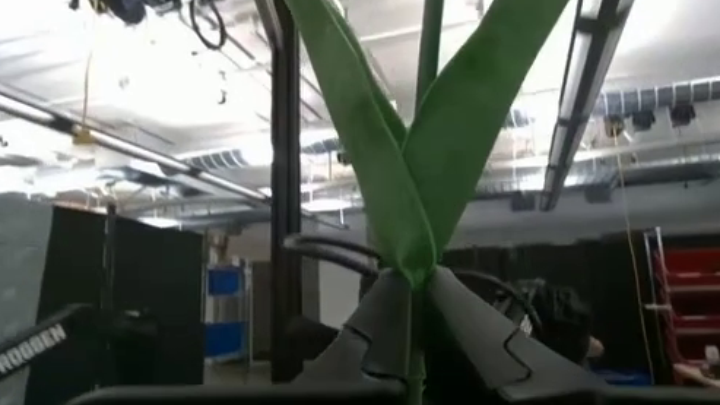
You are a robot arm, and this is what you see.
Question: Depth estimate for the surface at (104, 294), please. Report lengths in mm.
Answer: 2298 millimeters

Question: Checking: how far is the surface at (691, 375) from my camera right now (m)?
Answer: 2.734 meters

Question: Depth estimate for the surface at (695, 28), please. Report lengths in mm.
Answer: 3228 millimeters

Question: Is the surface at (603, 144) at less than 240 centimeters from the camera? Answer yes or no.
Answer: no

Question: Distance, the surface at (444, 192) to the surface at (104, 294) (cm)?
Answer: 256.3 centimeters

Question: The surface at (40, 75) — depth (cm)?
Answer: 341.0 centimeters

